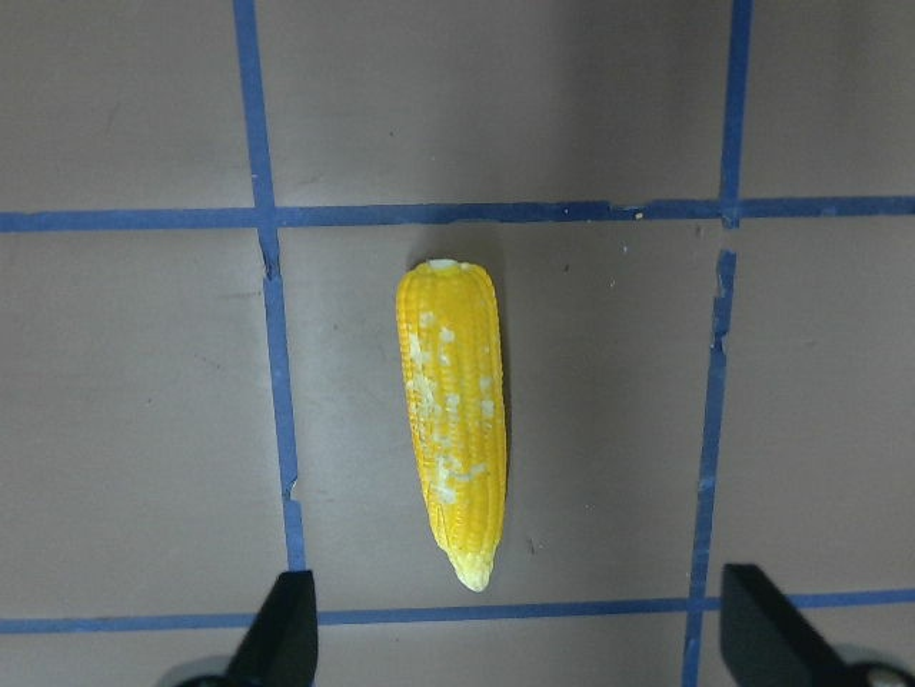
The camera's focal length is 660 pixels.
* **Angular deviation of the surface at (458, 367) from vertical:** 82 deg
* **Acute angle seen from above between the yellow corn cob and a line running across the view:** 85 deg
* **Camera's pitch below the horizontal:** 74 deg
